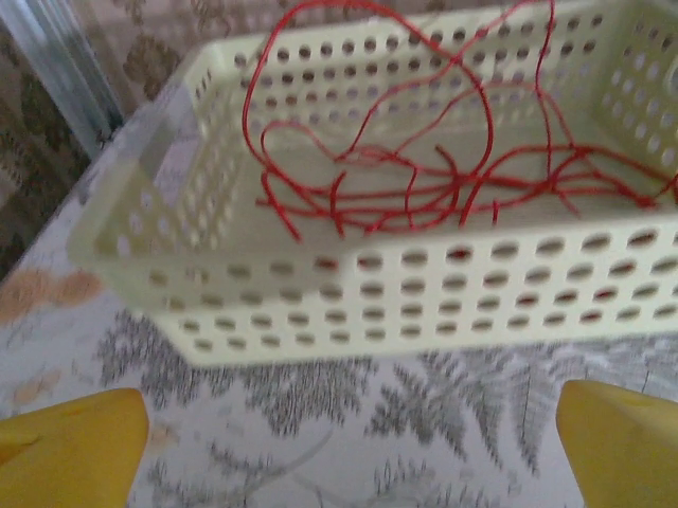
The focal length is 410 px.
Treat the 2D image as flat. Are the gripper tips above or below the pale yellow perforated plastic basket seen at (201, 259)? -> Below.
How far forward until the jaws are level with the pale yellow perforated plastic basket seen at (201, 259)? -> 1.9 inches.
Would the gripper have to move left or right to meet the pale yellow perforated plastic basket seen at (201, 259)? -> Left.
